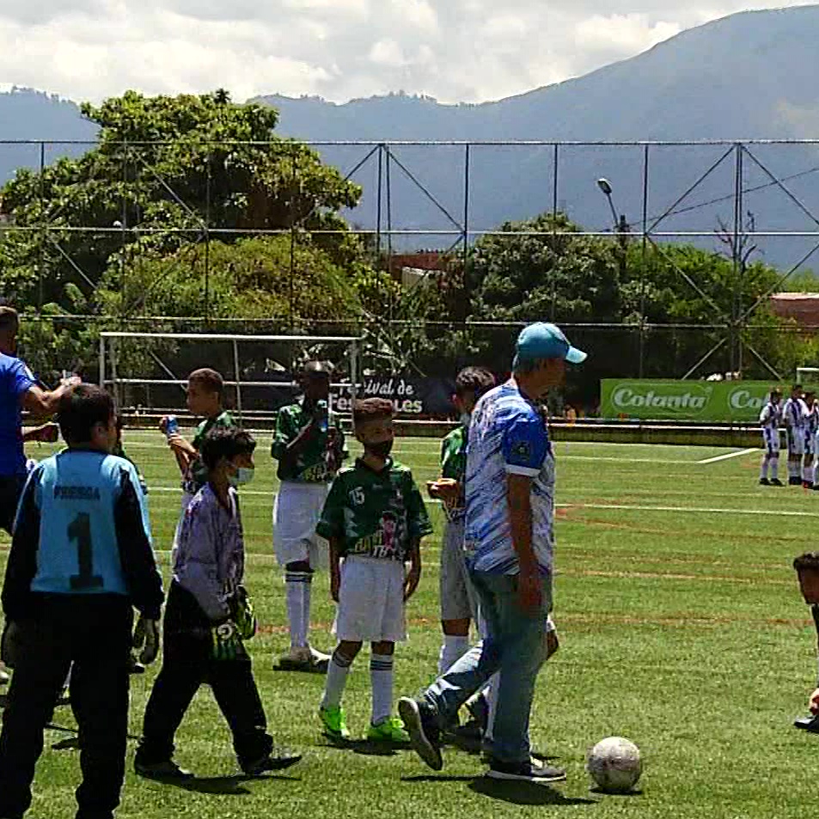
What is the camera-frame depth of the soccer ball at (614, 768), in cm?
846.1
